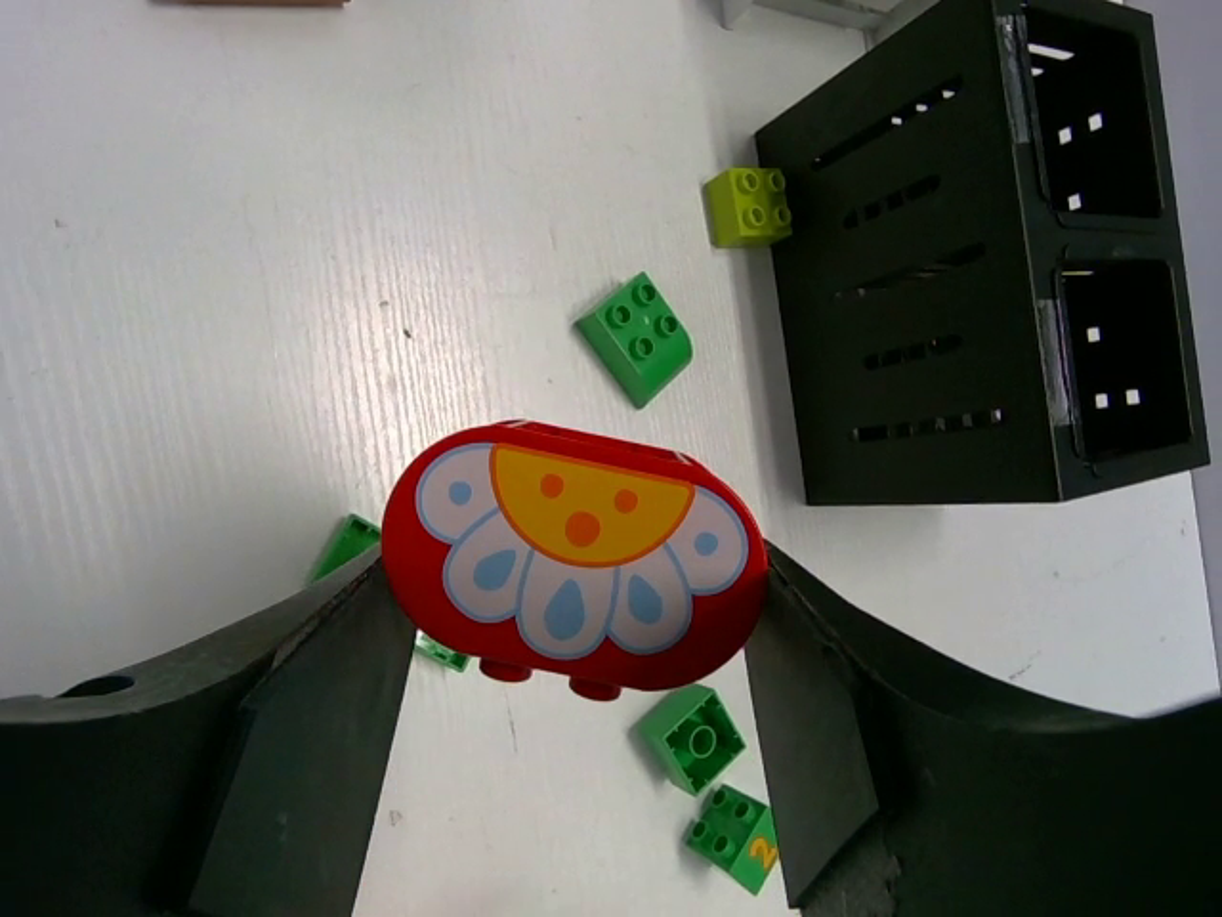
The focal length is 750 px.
Pushing the rounded red lego near (587, 558) to the small green lego near (634, 333) moves it, in depth from the camera, farther
The answer for where the rounded red lego near (587, 558) is vertically in the image relative to the small green lego near (634, 333) is down.
